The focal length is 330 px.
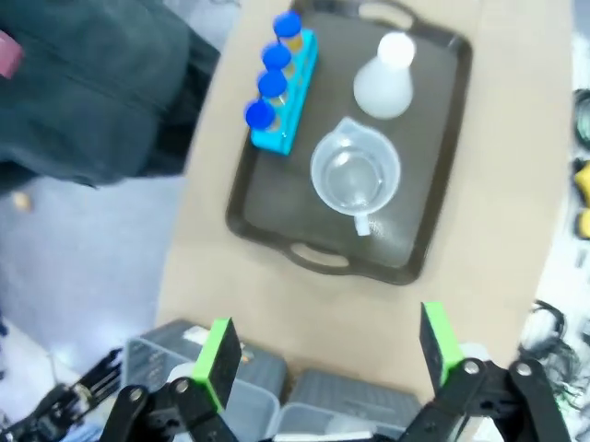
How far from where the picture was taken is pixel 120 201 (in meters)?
1.497

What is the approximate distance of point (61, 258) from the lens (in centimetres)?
157.8

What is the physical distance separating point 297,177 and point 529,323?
0.565 m

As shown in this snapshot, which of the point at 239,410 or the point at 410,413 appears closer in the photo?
the point at 410,413

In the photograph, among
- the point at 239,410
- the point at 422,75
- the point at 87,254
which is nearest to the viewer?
the point at 422,75

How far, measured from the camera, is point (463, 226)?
1.482 ft

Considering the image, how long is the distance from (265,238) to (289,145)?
135mm

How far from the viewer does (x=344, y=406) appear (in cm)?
38.6

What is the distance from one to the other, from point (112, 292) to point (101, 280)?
0.286 ft

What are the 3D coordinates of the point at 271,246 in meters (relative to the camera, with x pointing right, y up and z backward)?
(-0.036, -0.028, -0.463)

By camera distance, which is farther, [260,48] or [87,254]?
[87,254]

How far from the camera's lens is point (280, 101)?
0.407 metres

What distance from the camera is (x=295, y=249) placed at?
0.483 m

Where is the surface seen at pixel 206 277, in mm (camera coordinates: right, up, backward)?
(-142, -80, -508)

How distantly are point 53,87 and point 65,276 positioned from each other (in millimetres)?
1687

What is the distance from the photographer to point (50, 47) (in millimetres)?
277

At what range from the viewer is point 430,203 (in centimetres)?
44.4
